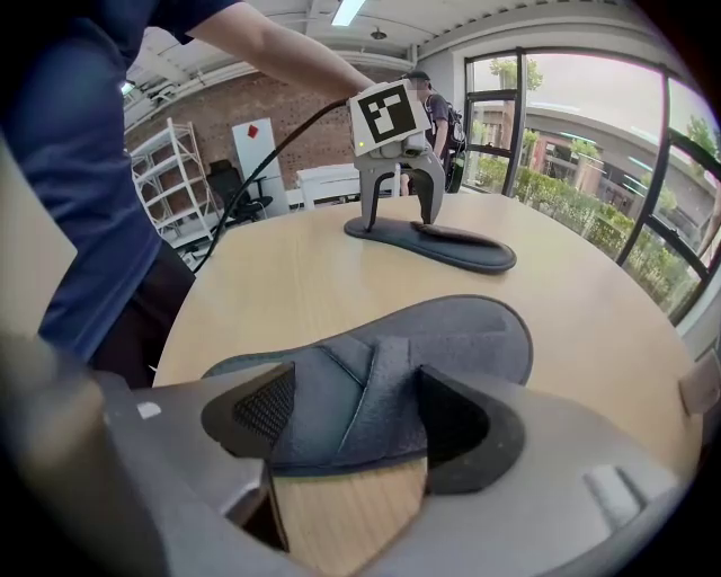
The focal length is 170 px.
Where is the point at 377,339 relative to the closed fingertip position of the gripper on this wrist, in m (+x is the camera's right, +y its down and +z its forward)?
(0.020, -0.015, 0.001)

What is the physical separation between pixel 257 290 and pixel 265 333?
6.9 centimetres

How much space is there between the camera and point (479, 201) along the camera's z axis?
0.43 meters

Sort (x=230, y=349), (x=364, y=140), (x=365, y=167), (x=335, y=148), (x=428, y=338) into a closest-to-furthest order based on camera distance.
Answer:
(x=428, y=338) → (x=230, y=349) → (x=364, y=140) → (x=365, y=167) → (x=335, y=148)

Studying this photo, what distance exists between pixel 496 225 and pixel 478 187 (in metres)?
2.74

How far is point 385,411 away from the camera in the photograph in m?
0.08

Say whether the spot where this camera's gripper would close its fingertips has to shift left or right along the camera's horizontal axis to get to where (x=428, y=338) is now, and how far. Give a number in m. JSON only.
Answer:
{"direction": "right", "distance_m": 0.053}

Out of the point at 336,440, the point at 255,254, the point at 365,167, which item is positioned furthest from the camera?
the point at 255,254

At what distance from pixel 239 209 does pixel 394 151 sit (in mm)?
2498

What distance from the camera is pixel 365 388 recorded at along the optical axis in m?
0.09

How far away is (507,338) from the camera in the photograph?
0.316 feet

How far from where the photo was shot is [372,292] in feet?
0.57

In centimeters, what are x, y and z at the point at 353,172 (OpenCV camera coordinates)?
(-3.8, -82.8, 115.6)

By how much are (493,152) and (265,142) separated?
3083mm

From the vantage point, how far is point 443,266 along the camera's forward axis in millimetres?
196

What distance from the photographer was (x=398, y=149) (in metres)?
0.18

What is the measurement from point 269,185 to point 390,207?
2.48 meters

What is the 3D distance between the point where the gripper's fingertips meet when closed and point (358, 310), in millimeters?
57

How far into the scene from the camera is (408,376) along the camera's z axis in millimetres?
90

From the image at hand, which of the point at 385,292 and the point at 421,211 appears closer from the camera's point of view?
the point at 385,292

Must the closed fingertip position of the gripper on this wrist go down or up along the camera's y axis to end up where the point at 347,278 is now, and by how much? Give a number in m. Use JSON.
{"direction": "up", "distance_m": 0.057}

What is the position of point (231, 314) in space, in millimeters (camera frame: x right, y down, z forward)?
(-139, 36, 160)

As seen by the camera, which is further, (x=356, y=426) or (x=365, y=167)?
(x=365, y=167)

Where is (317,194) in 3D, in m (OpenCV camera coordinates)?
(-0.772, -1.655, 2.940)

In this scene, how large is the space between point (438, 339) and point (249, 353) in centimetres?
15.0

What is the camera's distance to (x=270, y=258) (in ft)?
0.78

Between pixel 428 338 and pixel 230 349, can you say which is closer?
pixel 428 338
